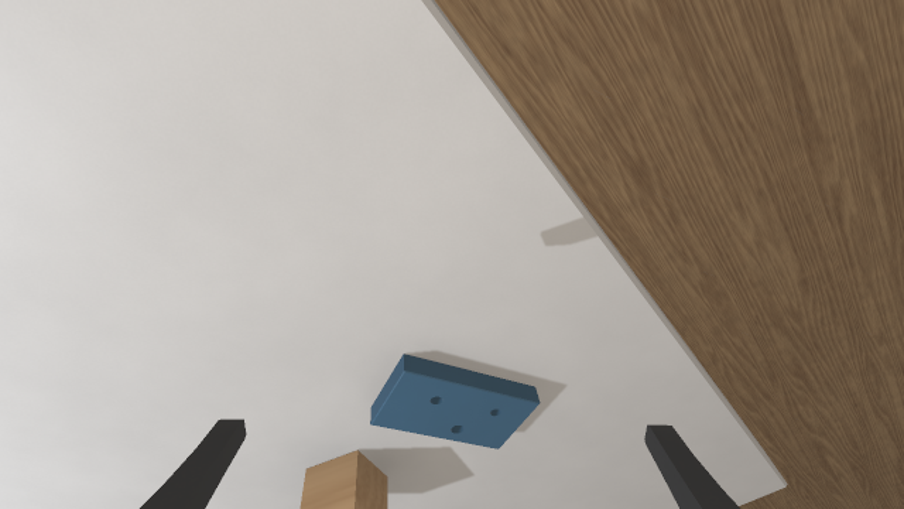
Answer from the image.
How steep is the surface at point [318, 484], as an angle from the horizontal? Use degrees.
90°

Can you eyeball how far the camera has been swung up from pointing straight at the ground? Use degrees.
37°

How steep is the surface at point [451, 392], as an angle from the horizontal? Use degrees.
0°

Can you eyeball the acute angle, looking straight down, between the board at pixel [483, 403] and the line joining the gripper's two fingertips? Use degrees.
26°

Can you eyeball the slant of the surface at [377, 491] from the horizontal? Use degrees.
90°

